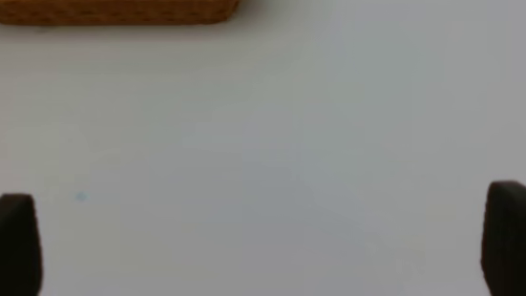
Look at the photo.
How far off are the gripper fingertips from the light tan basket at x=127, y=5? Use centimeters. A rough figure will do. ~42 cm.
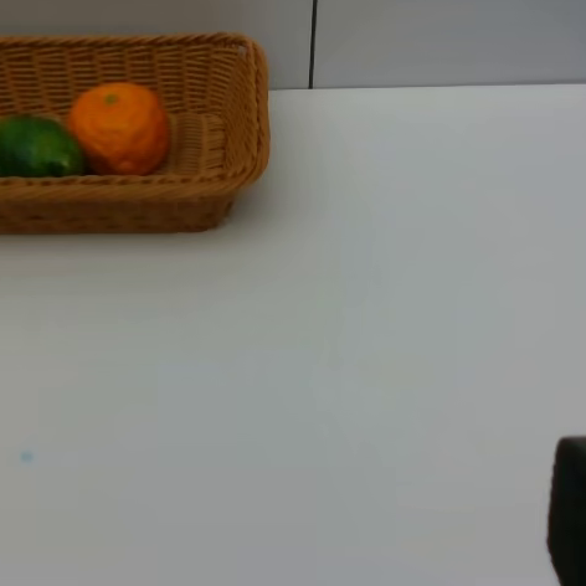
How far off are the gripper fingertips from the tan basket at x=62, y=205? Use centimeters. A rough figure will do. ~42 cm.
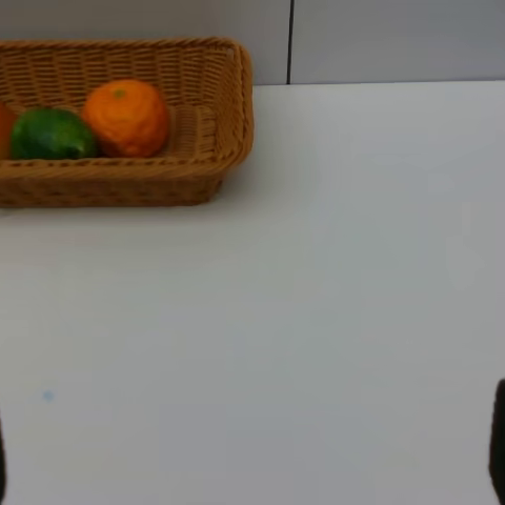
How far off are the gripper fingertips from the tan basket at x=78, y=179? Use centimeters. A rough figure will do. ~40 cm.
